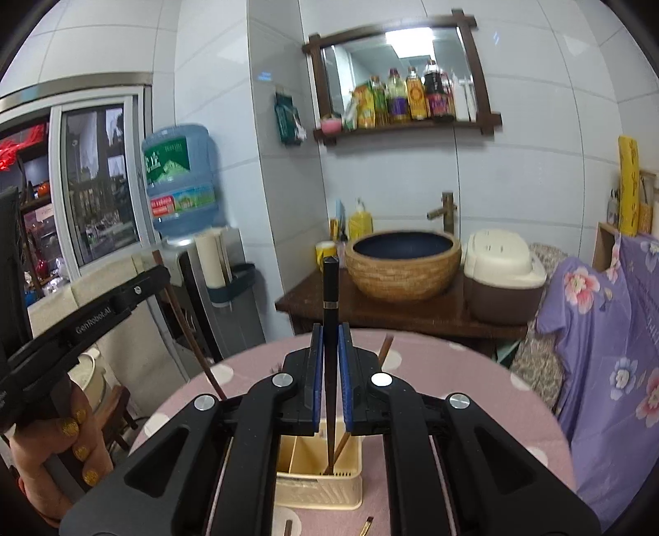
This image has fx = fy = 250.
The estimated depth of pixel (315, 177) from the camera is 107.2 centimeters.
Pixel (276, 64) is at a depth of 75.1 centimeters.
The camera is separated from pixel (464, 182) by 86.4 centimeters.
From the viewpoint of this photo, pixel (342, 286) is 91.0 centimeters away.
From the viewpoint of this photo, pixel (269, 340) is 107.9 centimeters away.
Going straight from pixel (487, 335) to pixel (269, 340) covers 87.1 centimeters.
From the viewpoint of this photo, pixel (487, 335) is 56.0 centimeters away.
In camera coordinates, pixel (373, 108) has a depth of 82.7 centimeters.
